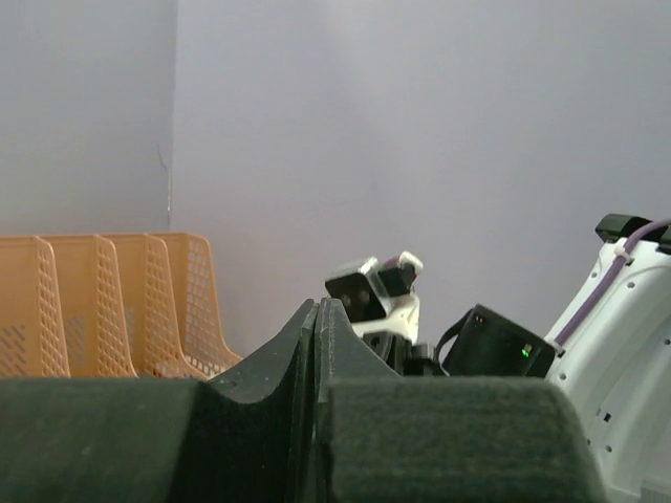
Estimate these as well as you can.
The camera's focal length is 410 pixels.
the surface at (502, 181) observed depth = 0.650 meters
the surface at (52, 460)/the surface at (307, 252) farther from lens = the surface at (307, 252)
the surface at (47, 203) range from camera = 0.640 meters
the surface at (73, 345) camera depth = 0.665 meters
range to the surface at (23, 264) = 0.593 meters
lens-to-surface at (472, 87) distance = 0.645 meters
